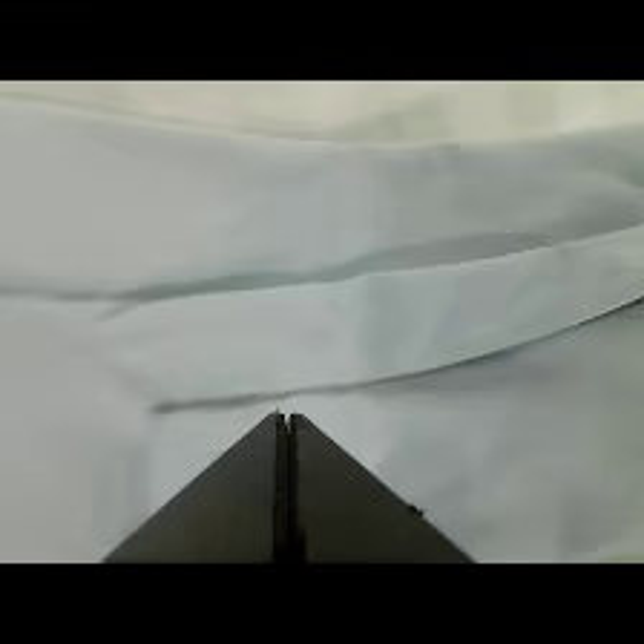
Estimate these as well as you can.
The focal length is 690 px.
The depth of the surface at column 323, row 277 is 314 mm.
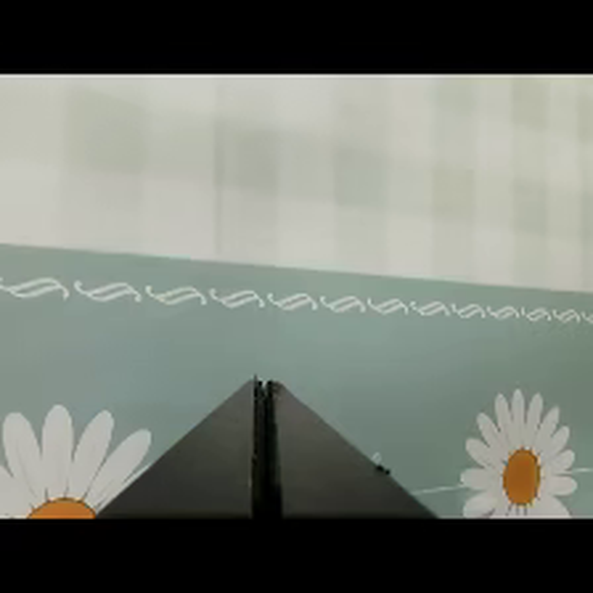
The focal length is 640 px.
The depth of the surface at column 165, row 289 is 319 mm.
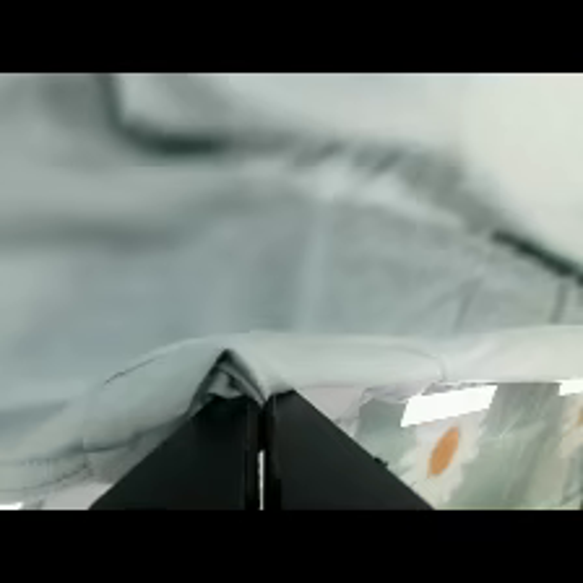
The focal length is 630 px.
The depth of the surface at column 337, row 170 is 274 mm.
